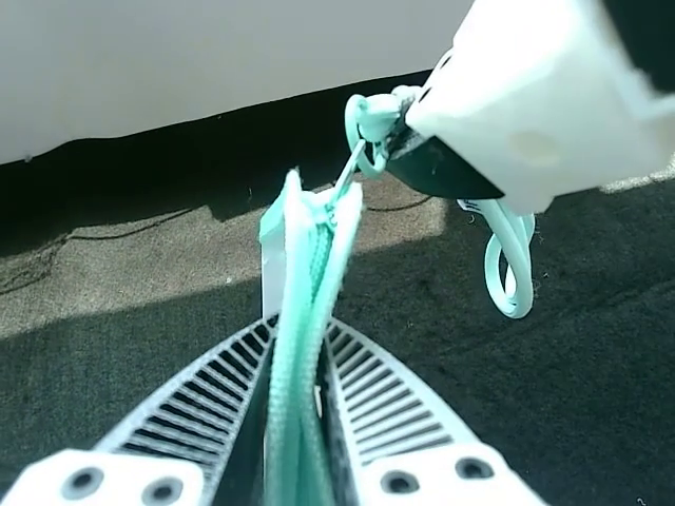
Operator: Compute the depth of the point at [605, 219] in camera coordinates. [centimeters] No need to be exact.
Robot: 37 cm
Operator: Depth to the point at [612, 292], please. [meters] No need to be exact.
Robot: 0.34 m
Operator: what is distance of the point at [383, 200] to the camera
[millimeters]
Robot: 384 mm
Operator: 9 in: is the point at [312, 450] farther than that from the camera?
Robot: no
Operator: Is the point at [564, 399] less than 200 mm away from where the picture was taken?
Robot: no
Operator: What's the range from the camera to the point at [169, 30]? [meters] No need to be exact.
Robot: 0.38 m
